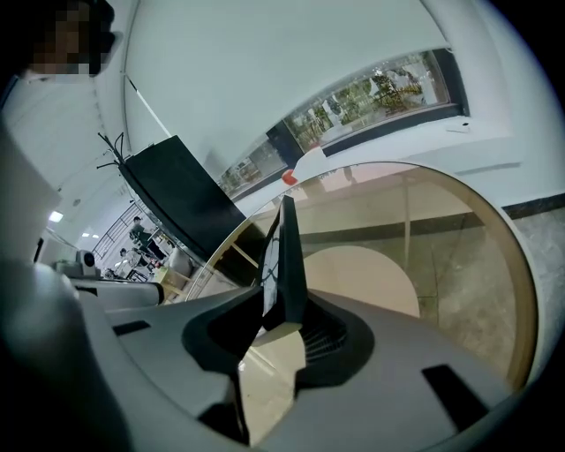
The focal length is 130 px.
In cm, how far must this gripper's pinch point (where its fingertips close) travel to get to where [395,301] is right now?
33.7

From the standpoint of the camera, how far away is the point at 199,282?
0.353 metres

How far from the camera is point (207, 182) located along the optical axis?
74.2 centimetres

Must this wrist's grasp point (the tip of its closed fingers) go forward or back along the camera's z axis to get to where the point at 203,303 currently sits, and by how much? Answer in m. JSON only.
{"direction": "back", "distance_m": 0.046}

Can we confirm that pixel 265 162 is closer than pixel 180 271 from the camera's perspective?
Yes

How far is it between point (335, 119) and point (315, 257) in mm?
739

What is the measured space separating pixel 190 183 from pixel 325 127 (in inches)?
33.20

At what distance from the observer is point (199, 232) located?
67.8 centimetres

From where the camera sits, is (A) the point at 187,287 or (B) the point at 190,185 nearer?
(B) the point at 190,185

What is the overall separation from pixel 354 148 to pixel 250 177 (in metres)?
0.921

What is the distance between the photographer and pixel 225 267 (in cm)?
75.8

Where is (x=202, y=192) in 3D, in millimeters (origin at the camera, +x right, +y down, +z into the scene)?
(-466, -183, 716)

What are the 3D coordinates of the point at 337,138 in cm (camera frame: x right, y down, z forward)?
(31.5, -47.9, 64.1)

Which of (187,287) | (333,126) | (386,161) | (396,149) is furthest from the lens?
(187,287)

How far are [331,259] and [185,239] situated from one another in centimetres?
71.2

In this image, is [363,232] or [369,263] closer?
[369,263]

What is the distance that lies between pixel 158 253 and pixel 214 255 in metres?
4.264

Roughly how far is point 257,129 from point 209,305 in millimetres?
786

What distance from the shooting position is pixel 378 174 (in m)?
0.254

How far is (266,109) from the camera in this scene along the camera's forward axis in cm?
52.1

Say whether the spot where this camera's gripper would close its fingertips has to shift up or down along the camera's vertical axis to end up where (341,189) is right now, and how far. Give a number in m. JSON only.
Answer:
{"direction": "up", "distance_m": 0.153}

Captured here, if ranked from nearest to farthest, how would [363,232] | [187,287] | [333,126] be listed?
[363,232], [333,126], [187,287]

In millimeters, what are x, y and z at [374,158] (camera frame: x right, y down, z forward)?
(324, -227, 383)

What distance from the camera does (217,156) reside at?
2.903 feet

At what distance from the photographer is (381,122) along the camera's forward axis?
44.2cm

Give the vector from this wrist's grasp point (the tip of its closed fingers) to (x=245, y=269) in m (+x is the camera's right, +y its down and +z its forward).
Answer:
(-0.227, 0.251, 0.735)

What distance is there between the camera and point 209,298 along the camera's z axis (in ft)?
0.226
